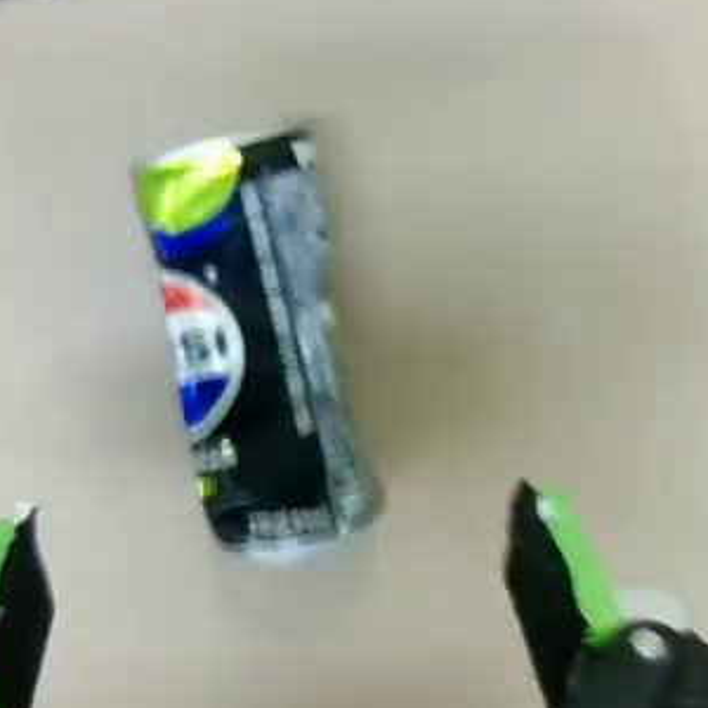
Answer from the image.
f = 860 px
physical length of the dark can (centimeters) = 11
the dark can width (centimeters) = 4
